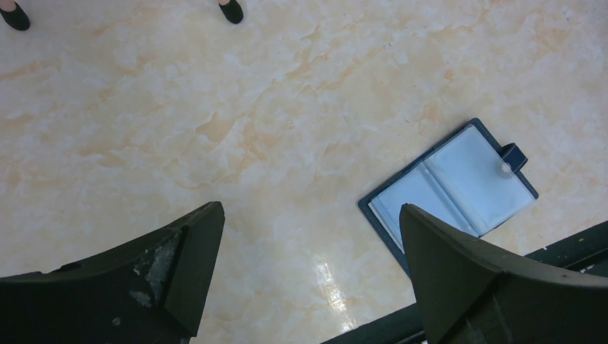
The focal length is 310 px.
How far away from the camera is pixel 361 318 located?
309 millimetres

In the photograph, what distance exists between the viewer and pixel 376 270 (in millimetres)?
315

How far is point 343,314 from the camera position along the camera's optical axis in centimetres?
30.9

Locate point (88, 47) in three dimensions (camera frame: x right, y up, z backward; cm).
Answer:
(-23.9, 13.5, -33.2)

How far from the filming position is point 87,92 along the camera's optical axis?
32.6 cm

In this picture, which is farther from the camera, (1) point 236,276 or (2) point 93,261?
(1) point 236,276

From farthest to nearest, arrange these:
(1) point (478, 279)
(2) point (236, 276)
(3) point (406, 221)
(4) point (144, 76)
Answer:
(4) point (144, 76) → (2) point (236, 276) → (3) point (406, 221) → (1) point (478, 279)

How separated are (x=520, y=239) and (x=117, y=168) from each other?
16.81 inches

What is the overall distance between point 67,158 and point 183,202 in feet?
0.43

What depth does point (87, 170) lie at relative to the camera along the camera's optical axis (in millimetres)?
317

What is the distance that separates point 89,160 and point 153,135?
6.9 centimetres

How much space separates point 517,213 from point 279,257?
25.5cm

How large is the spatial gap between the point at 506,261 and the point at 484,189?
262mm

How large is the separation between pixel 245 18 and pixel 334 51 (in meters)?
0.10

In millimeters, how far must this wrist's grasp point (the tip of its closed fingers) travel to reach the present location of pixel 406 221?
45

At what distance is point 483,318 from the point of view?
0.08 m

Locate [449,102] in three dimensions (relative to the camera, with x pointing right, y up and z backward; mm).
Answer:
(153, 76, -337)

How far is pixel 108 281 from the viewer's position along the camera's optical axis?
0.219 feet

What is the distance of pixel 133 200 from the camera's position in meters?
0.32

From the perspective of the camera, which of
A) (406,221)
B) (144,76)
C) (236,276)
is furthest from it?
(144,76)

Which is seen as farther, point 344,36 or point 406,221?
point 344,36

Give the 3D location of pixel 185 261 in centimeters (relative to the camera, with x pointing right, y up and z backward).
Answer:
(-4.2, -3.1, -10.6)

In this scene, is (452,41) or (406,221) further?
(452,41)

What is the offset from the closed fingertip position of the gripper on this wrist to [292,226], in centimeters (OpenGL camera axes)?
(-1.7, -3.7, -16.8)

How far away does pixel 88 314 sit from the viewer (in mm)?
61

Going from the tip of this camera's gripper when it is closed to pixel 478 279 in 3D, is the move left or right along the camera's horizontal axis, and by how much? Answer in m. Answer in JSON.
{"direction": "right", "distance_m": 0.043}

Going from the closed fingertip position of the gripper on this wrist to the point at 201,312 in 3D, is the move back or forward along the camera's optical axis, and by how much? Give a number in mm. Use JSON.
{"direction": "back", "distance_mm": 27}
